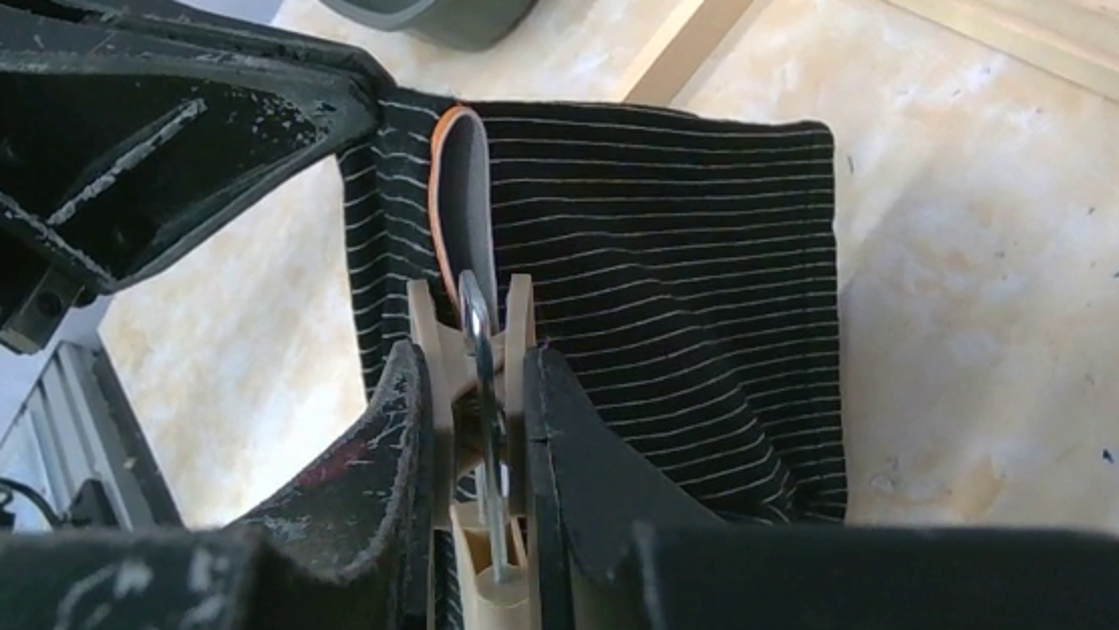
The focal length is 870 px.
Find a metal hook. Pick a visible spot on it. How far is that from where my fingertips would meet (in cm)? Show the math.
Where the fingertips would meet: pixel (500, 363), depth ≈ 14.9 cm
Metal hook: pixel (471, 302), depth ≈ 15.4 cm
Ahead = object depth − fingertip depth = 15.4 − 14.9 = 0.5 cm
Right of the fingertips ≈ -0.5 cm
Down from the fingertips ≈ -1.0 cm
Distance = √(ahead² + right² + down²) = √(0.5² + (-0.5)² + (-1.0)²) = 1.2 cm
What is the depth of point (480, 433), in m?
0.132
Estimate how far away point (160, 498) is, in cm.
60.3
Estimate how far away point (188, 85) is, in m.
0.177
